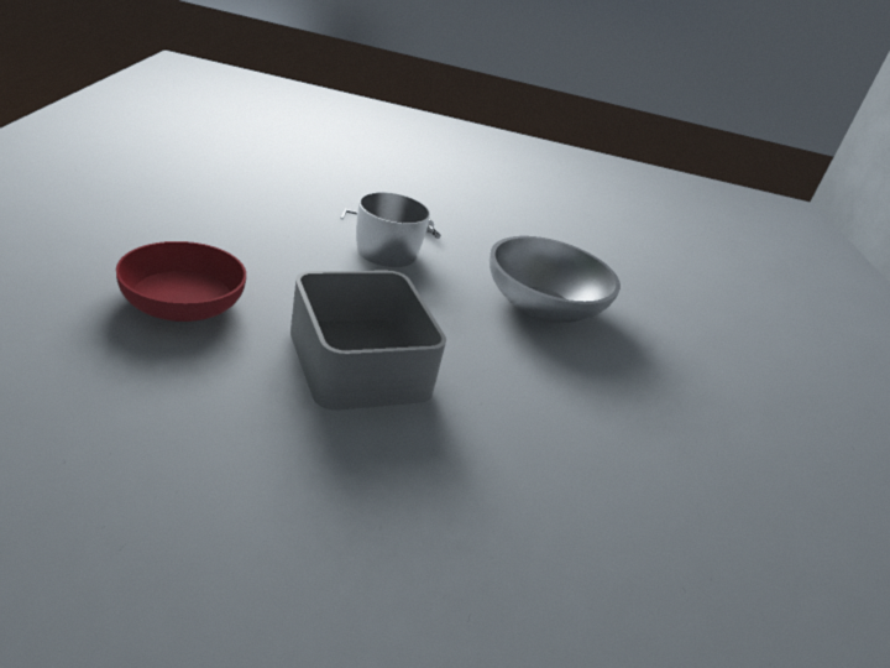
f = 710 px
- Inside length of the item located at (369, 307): 9.9 cm
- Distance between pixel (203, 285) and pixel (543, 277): 31.6 cm
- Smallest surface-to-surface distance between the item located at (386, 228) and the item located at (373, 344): 9.0 cm
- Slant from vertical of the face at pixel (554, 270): 44°
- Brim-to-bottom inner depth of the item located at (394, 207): 4.1 cm
